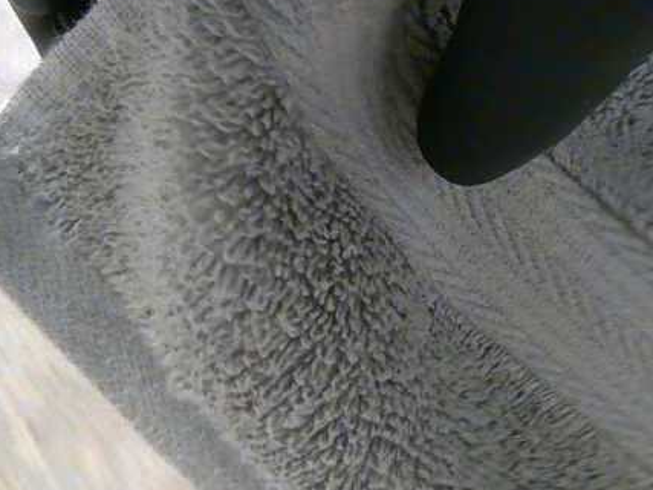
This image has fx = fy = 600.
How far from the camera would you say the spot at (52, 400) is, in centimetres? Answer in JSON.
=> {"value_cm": 55.8}
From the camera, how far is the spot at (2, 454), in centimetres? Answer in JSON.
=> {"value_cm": 55.6}
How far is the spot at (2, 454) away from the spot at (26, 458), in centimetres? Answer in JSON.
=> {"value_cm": 2.4}
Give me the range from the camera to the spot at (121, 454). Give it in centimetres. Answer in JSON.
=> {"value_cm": 54.5}
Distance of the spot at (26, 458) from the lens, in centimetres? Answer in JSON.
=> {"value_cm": 55.4}
